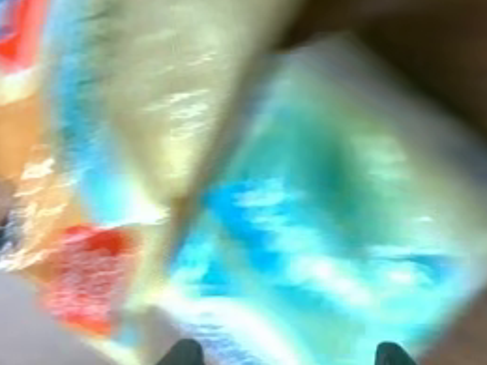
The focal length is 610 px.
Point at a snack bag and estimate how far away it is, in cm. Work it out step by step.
Pixel: (371, 214)
Edge pixels: (224, 165), (442, 327)
Apparent span = √((442 - 224)² + (327 - 165)²) = 272 px
Real span ≈ 5.2 cm
Distance from the camera = focal length · real span / apparent span = 610 · 5.2 / 272 = 11.7 cm
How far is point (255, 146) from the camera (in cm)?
12.0
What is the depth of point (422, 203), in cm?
10.7
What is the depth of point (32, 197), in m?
0.13
